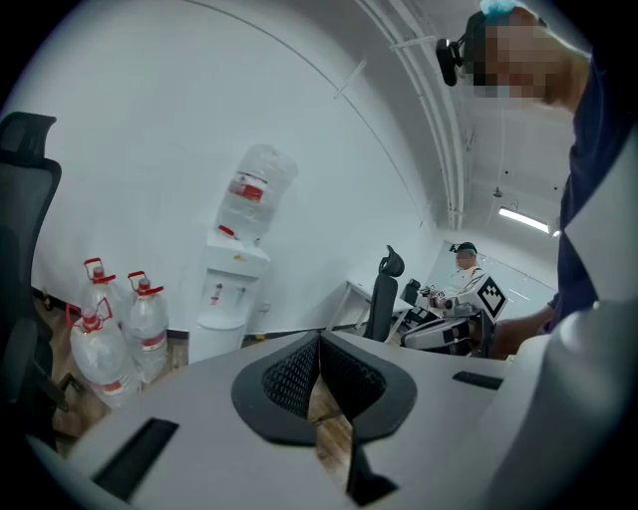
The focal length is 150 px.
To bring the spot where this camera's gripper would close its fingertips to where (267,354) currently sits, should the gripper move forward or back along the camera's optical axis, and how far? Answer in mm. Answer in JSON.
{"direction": "back", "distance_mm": 42}

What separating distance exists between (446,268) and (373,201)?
10.623 feet

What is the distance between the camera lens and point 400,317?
6.094 ft

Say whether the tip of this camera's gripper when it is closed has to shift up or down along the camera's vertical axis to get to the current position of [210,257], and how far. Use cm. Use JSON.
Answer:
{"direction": "up", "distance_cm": 5.0}

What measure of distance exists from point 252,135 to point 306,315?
1523 millimetres

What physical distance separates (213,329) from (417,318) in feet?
11.989

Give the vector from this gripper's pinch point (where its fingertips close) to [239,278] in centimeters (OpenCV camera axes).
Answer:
(-37.1, 4.7, 53.0)

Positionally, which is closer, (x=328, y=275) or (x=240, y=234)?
(x=240, y=234)

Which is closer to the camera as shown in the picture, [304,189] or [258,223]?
[258,223]

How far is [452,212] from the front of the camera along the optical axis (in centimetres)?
251.9

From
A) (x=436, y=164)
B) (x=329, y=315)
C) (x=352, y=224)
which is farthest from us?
(x=436, y=164)

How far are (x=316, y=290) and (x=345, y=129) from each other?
4.718 feet

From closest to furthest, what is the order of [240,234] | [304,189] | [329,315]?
1. [240,234]
2. [304,189]
3. [329,315]

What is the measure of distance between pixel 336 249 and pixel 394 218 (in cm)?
106.1

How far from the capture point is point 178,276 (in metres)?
0.691

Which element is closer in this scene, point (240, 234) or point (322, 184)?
point (240, 234)

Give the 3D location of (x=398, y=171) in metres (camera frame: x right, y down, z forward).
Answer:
(0.984, -1.056, 1.592)

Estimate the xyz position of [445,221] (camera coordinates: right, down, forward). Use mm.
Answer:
(3381, -943, 3280)

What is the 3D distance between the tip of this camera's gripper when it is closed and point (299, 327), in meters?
1.527

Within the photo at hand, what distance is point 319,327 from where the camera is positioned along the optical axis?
1676mm

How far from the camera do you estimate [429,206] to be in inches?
101.68

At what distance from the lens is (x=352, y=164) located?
1.162 metres

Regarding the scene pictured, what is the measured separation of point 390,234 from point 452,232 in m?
2.776

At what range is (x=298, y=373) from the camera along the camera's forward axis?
0.073m

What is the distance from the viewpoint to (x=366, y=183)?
1335 millimetres

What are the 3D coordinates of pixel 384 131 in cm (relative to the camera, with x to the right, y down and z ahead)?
(68.8, -131.6, 123.8)

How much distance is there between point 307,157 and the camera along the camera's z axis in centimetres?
92.1
